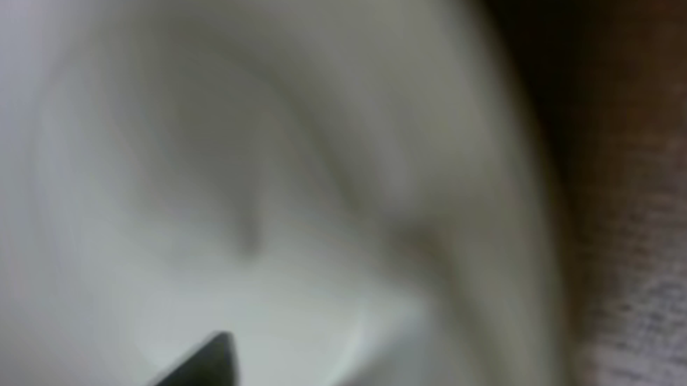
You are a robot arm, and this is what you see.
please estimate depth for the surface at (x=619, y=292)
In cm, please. 8.7 centimeters
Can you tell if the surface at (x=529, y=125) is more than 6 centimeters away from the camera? yes
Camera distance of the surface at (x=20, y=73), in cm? 13.0 centimeters
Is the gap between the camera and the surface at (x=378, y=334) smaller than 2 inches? no
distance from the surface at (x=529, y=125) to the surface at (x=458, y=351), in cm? 5.0 centimeters
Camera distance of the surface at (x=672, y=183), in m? 0.079 meters
